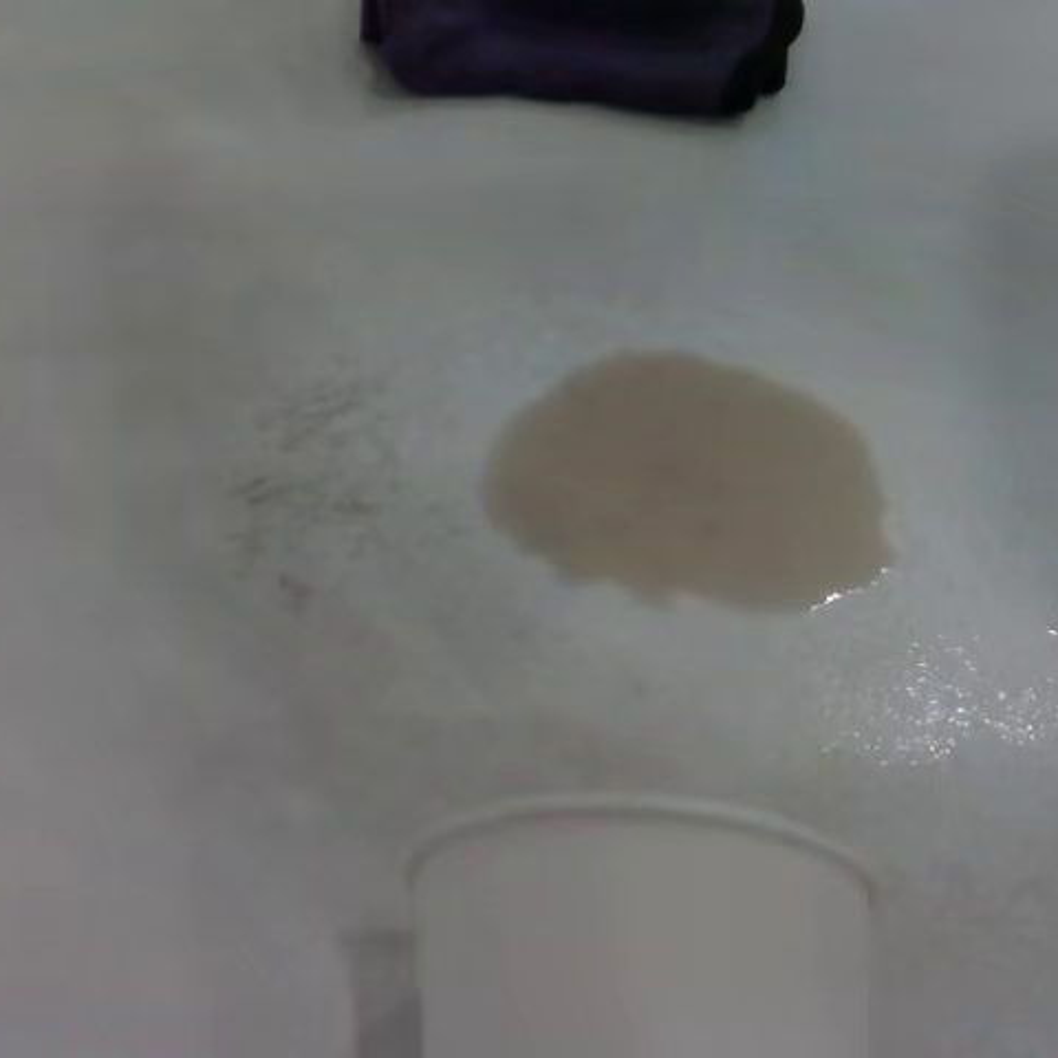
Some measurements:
Before the grasp: does the stain at x=671, y=474 fit within a 0.17 meters grip aperture? -> Yes
